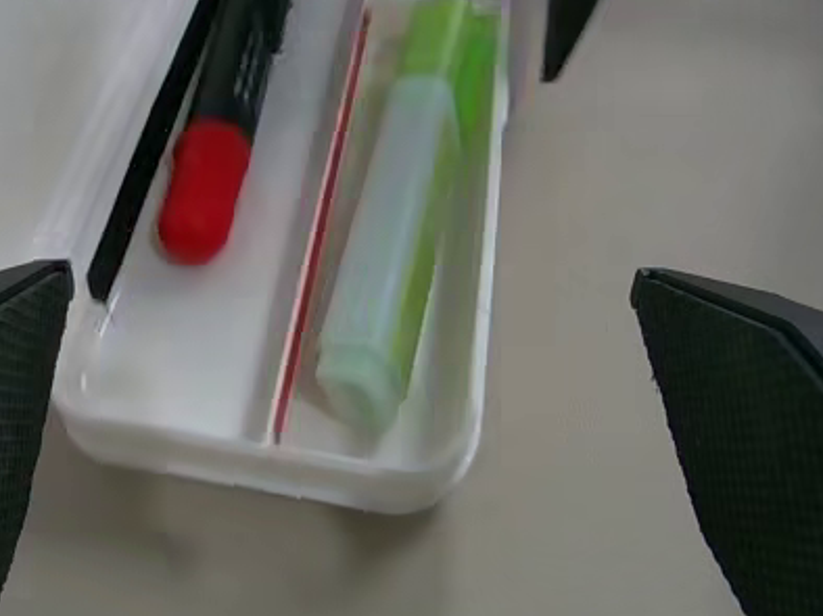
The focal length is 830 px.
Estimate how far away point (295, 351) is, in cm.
17.7
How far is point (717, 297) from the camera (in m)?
0.09
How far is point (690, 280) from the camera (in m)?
0.09
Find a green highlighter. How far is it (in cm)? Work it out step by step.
Location: (437, 101)
Opposite edges: (360, 198), (444, 222)
Span in the image = √((444 - 360)² + (222 - 198)²) = 87 px
Physical span ≈ 1.9 cm
Distance = focal length × physical span / span in the image = 830 × 1.9 / 87 = 18.1 cm
